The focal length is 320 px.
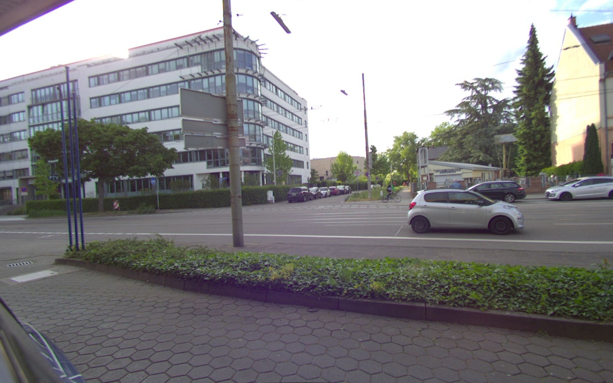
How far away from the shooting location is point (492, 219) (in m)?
9.83

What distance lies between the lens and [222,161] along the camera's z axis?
4893cm

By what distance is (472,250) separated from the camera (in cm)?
743

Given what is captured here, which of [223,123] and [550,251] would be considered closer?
[550,251]

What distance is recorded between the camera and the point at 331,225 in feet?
45.0

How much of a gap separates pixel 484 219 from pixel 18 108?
230 feet

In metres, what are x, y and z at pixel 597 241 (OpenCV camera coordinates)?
(7.51, 1.25, 8.08)

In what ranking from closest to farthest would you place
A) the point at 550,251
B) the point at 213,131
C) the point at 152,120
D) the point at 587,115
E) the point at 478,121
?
the point at 550,251, the point at 213,131, the point at 587,115, the point at 152,120, the point at 478,121

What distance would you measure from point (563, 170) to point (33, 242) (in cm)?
4088

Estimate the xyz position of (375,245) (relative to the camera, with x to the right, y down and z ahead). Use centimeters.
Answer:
(215, 155, 929)

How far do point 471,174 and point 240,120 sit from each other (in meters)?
38.3

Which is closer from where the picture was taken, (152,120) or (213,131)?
(213,131)

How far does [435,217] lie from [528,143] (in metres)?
37.7

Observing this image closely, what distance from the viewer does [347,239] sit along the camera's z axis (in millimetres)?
10507

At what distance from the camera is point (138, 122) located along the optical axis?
1786 inches

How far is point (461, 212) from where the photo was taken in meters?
10.1

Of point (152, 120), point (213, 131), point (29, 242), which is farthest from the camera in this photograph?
point (152, 120)

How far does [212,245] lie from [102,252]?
142 inches

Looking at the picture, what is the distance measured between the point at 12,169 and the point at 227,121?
64.8m

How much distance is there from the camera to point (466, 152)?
69.7m

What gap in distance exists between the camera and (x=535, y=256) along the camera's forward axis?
258 inches

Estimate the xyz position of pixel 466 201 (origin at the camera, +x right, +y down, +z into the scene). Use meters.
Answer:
(5.24, 0.35, 10.15)

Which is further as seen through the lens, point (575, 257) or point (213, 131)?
point (213, 131)
